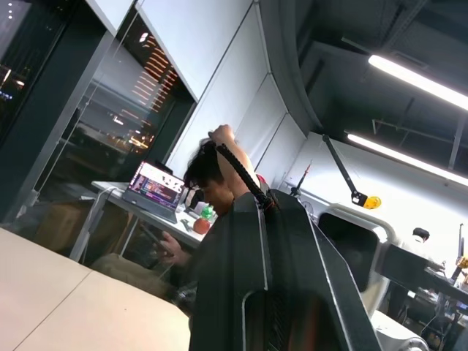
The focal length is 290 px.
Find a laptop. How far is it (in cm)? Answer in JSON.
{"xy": [157, 190], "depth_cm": 157.1}
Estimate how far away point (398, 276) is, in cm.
15.3
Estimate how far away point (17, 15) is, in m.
1.108
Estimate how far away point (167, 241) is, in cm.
112.5
